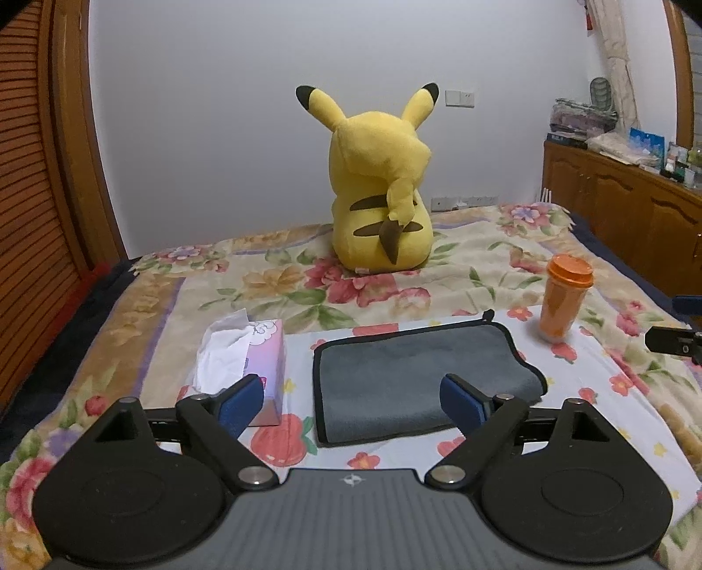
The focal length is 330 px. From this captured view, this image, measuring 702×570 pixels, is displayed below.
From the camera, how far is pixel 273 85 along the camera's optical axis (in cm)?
128.1

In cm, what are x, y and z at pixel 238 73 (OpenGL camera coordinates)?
(-56.0, 111.2, -121.0)

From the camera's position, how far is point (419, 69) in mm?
1319

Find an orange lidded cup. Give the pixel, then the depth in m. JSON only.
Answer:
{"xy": [564, 298], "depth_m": 0.425}

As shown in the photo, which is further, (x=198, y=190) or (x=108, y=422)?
(x=198, y=190)

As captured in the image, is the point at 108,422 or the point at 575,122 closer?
the point at 108,422

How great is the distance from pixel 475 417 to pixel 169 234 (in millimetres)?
1885

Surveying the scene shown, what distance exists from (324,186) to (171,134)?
87.2 centimetres

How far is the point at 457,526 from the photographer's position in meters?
0.04

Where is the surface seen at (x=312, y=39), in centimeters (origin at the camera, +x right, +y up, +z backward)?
(-20.3, 127.0, -117.6)

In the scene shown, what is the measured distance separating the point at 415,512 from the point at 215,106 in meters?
1.73

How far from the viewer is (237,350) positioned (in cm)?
40.2

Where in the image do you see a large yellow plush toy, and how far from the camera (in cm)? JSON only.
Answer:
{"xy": [380, 197], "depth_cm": 66.8}

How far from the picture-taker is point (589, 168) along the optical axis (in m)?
1.26

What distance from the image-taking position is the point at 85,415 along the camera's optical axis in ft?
1.17

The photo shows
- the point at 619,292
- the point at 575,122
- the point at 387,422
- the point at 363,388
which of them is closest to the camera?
the point at 387,422

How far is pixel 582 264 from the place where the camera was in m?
0.42

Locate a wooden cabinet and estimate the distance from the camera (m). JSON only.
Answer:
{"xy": [623, 219], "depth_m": 1.112}

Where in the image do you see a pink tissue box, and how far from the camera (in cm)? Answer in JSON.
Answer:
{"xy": [251, 360], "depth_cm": 39.3}

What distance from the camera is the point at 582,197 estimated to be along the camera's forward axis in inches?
54.10

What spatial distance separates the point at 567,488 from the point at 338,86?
1690 millimetres

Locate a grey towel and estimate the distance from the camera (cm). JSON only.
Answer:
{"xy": [421, 373], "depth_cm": 42.8}
